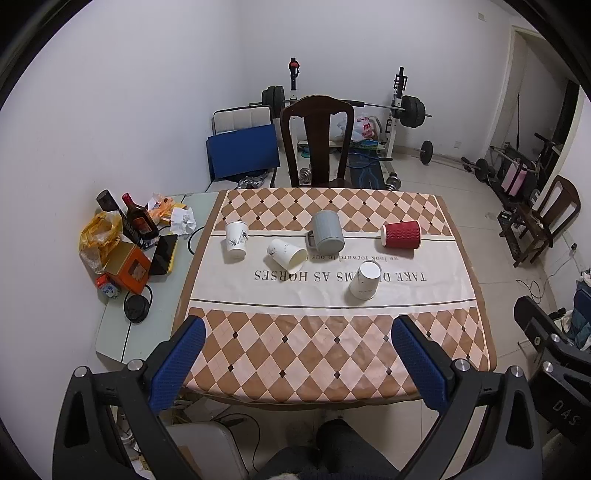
The breadth of the red ribbed cup seen at x=402, y=235 is about 8.1 centimetres.
The checkered tablecloth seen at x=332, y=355 and the white paper cup seen at x=236, y=242 sit about 39.2 centimetres from each other.
A string stretched from the red ribbed cup seen at x=402, y=235 to the side table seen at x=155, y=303 would measure 75.8 centimetres.
